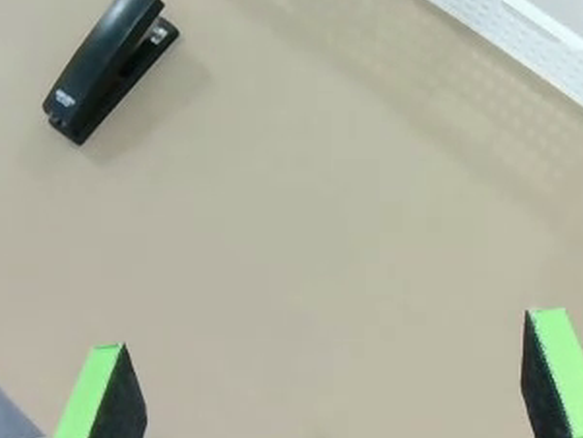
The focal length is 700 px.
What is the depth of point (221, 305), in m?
0.461
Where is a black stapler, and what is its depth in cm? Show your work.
Position in the image: (132, 33)
Edges: (59, 129), (159, 1)
Size in the image = √((159 - 59)² + (129 - 1)²) = 162 px
Actual size ≈ 11.6 cm
Distance = focal length × actual size / size in the image = 700 × 11.6 / 162 = 50.1 cm
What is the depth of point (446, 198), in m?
0.490
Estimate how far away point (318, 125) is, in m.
0.514
